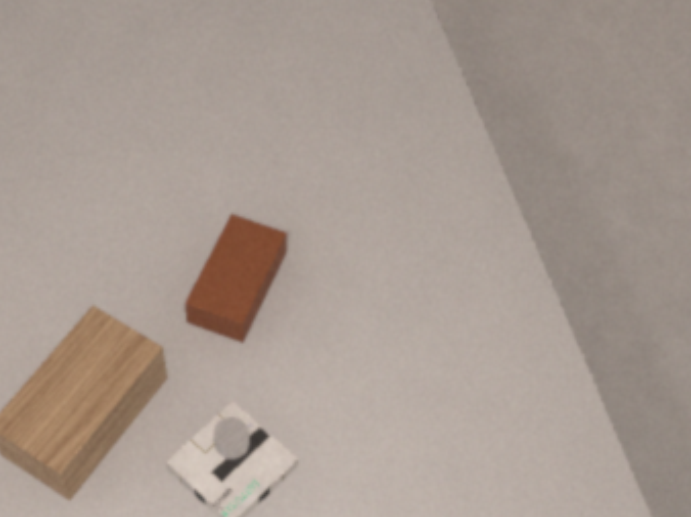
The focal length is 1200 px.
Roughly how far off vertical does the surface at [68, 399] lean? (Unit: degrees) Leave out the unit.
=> 90
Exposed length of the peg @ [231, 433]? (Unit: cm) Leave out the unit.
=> 2
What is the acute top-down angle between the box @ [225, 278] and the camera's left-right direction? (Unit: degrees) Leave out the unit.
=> 70
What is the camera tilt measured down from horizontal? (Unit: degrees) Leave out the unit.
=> 57
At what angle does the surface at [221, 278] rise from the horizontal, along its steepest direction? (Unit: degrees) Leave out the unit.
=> 0
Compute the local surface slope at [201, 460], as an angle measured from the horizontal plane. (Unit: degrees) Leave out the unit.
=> 0
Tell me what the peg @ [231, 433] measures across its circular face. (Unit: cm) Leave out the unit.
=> 3
